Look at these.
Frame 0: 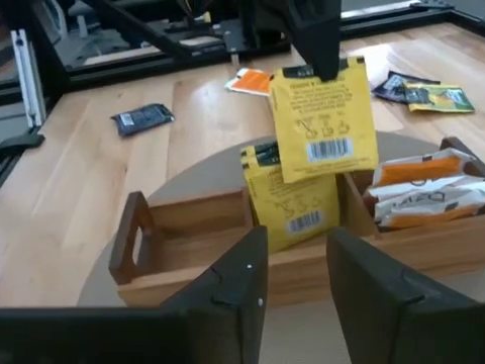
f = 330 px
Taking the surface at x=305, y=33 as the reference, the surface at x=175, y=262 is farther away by 0.06 m.
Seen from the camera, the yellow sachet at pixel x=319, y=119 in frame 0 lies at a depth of 0.21 m.
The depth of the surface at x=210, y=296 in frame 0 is 0.06 m.
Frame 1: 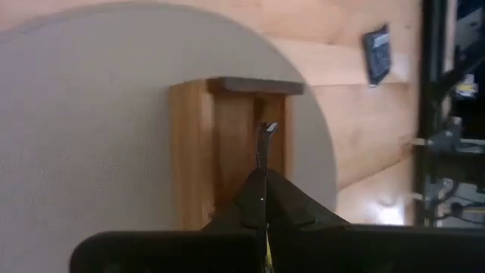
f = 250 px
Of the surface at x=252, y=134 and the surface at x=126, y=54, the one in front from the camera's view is the surface at x=126, y=54.
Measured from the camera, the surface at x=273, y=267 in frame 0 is 0.20 m away.
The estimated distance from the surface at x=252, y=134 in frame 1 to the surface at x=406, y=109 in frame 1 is 0.36 m.
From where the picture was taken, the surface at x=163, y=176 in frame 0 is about 0.36 m away.
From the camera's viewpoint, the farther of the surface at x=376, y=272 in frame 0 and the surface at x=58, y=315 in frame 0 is the surface at x=376, y=272 in frame 0.
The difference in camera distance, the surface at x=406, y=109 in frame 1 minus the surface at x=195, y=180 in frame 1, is 0.27 m.
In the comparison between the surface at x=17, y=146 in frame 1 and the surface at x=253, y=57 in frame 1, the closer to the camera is the surface at x=17, y=146 in frame 1.
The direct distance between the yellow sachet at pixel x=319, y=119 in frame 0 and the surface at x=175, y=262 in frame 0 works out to 0.15 m.
